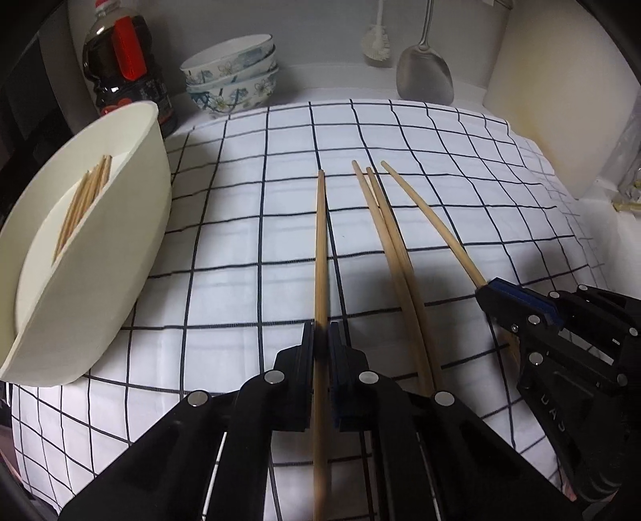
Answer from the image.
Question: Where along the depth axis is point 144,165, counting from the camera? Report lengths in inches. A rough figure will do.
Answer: 4

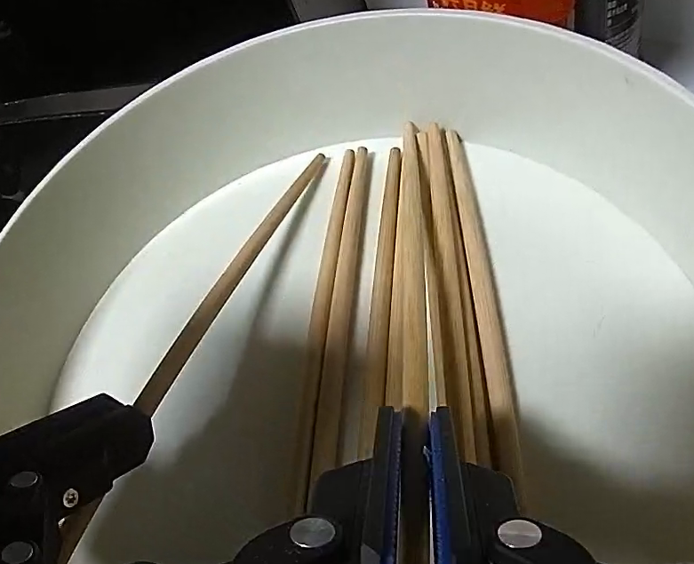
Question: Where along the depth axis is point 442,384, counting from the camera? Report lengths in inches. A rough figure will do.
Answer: 6

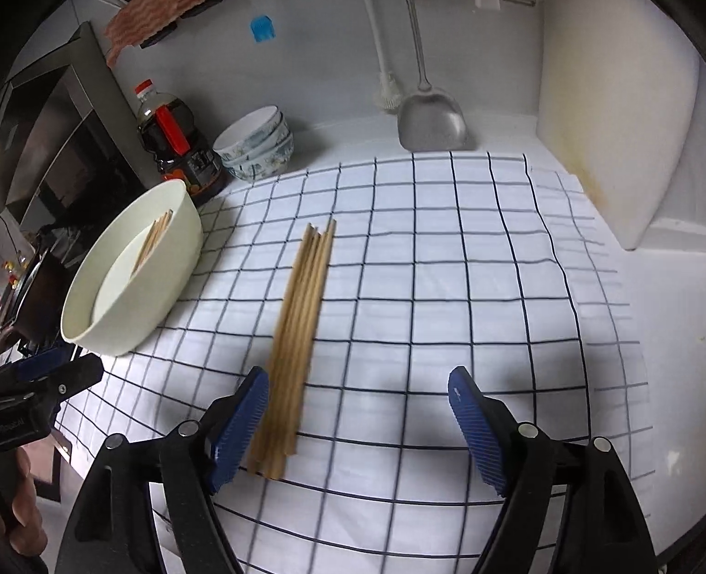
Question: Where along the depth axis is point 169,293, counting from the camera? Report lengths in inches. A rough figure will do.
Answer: 11

